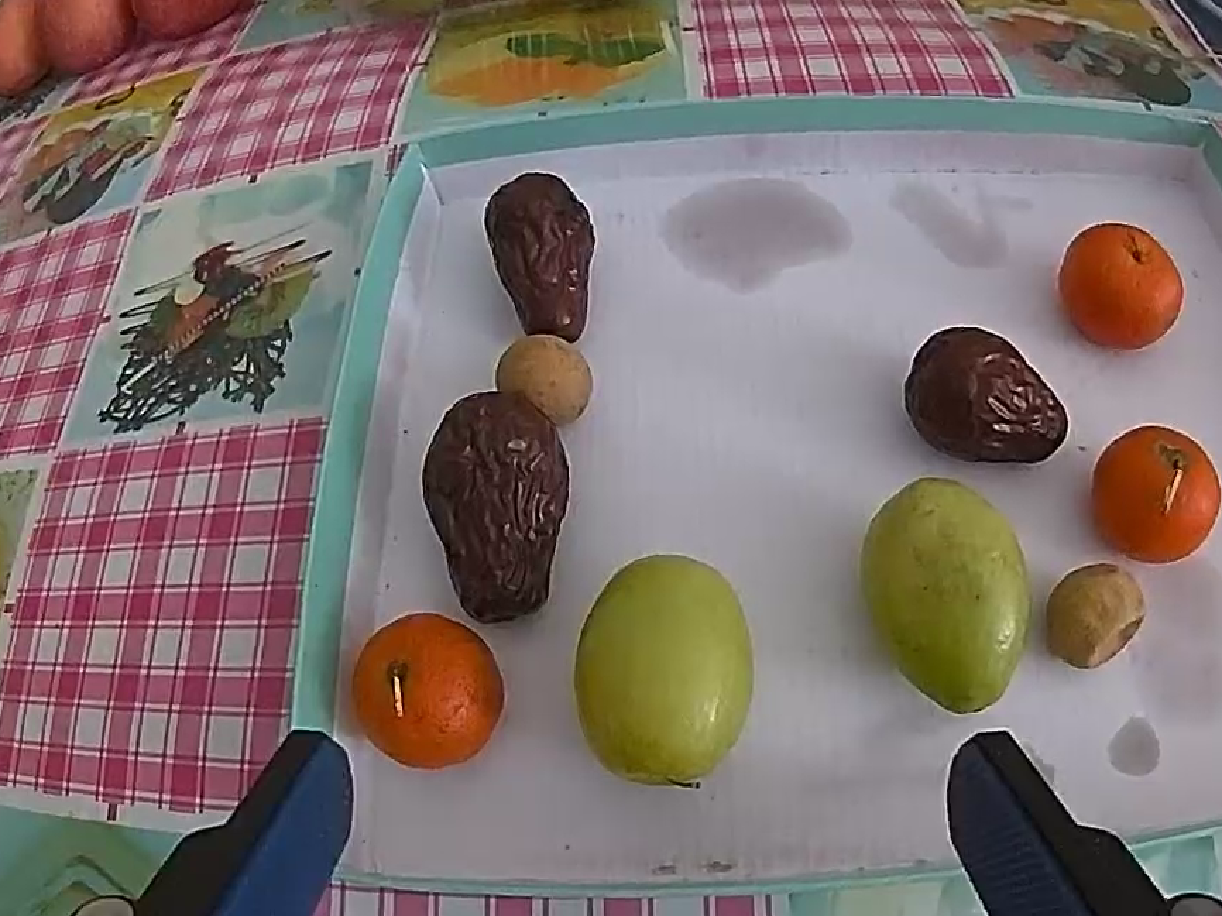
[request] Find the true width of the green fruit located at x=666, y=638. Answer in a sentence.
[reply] The green fruit located at x=666, y=638 has a width of 1.5 in.
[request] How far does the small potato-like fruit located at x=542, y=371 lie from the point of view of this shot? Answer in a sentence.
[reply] From the look of it, the small potato-like fruit located at x=542, y=371 is 9.0 in from the camera.
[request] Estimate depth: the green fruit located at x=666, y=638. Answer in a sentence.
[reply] The green fruit located at x=666, y=638 has a depth from the camera of 7.1 in.
